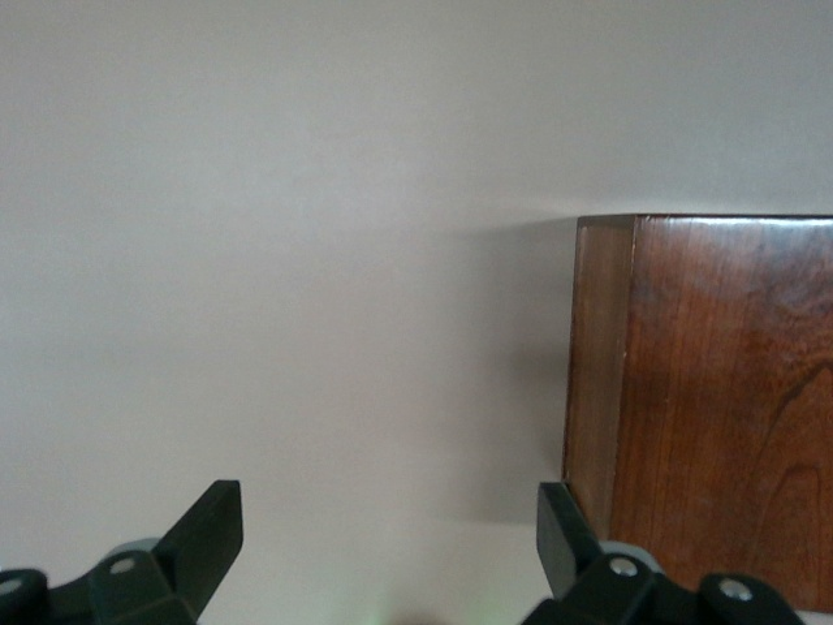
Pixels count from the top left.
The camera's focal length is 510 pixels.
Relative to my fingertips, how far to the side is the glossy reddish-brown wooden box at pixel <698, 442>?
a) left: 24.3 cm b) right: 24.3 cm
b)

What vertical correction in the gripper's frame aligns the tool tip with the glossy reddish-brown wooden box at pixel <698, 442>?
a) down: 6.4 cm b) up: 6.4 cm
a)

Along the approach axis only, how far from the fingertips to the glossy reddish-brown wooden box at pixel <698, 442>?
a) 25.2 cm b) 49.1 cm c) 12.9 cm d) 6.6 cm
a)

